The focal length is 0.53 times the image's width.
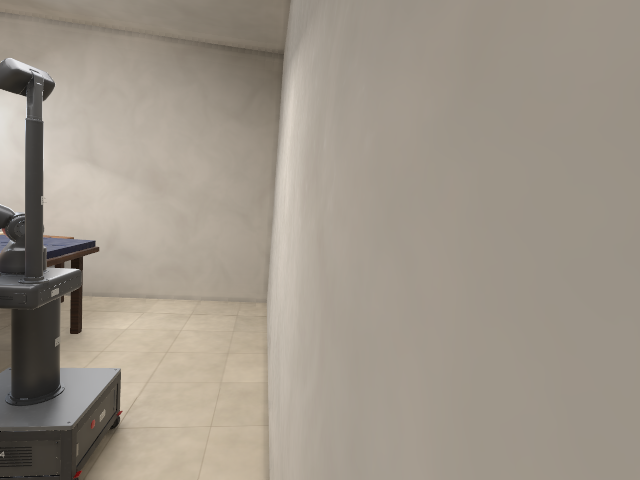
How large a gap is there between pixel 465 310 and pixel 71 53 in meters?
4.67

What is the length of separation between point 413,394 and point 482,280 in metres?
0.10

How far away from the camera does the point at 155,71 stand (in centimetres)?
369.1

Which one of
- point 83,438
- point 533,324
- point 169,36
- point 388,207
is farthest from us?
point 169,36

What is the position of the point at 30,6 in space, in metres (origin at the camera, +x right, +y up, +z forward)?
(-2.690, 2.170, 3.274)

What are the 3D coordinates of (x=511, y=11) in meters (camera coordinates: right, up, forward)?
(0.082, 0.097, 0.150)

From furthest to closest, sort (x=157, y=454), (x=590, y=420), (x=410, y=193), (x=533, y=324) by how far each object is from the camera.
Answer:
(x=157, y=454), (x=410, y=193), (x=533, y=324), (x=590, y=420)

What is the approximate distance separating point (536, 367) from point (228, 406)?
218.8 centimetres

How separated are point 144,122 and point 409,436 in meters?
4.22

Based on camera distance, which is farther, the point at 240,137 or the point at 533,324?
the point at 240,137

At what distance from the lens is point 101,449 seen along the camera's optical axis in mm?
1609

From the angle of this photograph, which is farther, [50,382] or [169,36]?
[169,36]

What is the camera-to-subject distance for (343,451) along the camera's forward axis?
1.210ft

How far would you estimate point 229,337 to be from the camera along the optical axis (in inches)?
118.98

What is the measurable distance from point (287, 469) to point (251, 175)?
341.5 cm

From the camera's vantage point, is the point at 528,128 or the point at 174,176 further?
the point at 174,176

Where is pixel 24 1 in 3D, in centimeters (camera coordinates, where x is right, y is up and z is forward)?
(-267.7, 216.0, 319.2)

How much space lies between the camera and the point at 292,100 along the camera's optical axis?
169.5 cm

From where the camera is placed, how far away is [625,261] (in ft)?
0.32

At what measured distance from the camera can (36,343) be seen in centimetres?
140.9

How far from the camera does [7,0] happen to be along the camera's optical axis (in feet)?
10.50

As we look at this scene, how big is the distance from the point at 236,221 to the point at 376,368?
384.2 cm

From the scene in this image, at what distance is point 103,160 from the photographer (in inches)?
145.98
